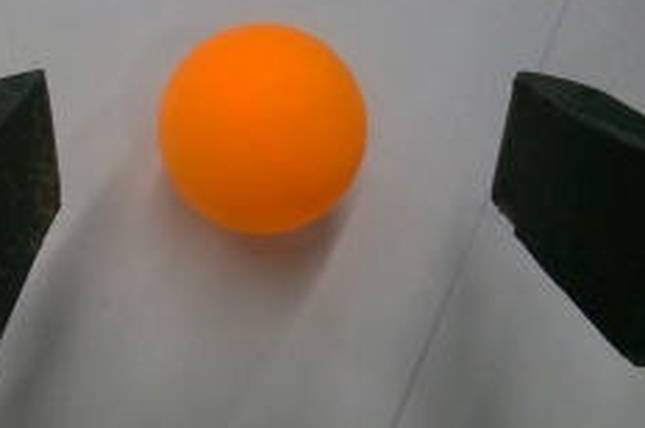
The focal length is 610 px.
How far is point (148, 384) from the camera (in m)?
0.112
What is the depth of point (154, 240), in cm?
12.4
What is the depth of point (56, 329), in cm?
11.3
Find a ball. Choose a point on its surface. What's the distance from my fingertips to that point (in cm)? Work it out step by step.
Where the fingertips would meet: pixel (265, 135), depth ~ 10.8 cm
Ball: pixel (262, 126), depth ~ 9.8 cm
Forward = object depth - fingertip depth = 9.8 - 10.8 = -1.0 cm
Right of the fingertips ~ -0.1 cm
Down from the fingertips ~ -0.1 cm
Total distance = sqrt(forward**2 + right**2 + down**2) = sqrt((-1.0)**2 + (-0.1)**2 + (-0.1)**2) = 1.0 cm
